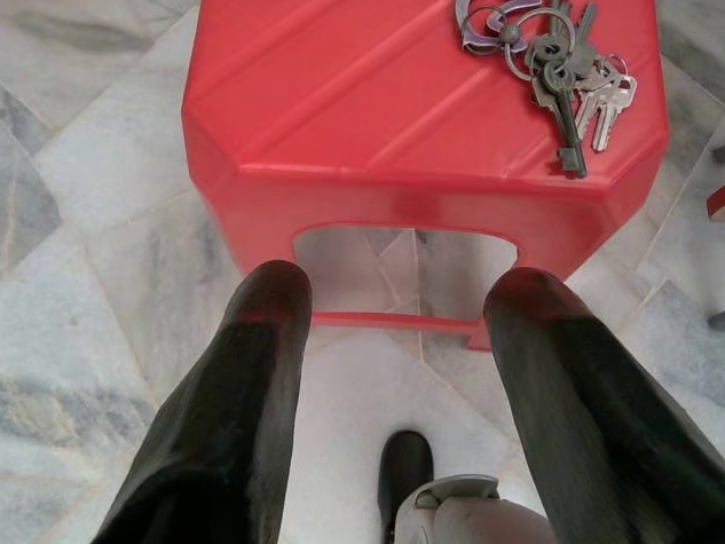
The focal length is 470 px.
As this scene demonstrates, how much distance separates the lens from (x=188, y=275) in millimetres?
672

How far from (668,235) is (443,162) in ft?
2.020

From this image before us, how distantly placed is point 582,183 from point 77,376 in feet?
2.233

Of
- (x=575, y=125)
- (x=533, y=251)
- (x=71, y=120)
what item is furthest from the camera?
(x=71, y=120)

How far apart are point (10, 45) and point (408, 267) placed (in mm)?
775

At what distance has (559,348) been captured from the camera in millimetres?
71

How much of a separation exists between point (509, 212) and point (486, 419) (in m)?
0.457

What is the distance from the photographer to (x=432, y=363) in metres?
0.634

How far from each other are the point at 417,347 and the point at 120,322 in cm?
42.1

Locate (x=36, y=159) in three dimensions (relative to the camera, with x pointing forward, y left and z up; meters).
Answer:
(0.729, 0.513, 0.177)

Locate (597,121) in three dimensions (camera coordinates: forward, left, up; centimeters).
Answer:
(22.4, -11.5, 7.3)

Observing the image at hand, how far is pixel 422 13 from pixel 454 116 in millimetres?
64

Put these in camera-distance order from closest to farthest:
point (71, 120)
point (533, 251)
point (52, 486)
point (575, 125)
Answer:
point (575, 125)
point (533, 251)
point (52, 486)
point (71, 120)

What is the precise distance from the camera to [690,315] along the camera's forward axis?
651 mm

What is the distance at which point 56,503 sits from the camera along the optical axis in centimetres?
60.5

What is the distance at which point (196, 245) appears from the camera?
682mm

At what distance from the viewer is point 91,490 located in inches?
23.92

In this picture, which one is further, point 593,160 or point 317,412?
point 317,412

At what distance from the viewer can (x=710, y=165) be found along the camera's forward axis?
2.311ft

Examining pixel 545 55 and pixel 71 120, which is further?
pixel 71 120

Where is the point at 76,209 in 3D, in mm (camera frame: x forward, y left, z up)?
(704, 435, 96)

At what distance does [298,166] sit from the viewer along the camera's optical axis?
22.8 cm
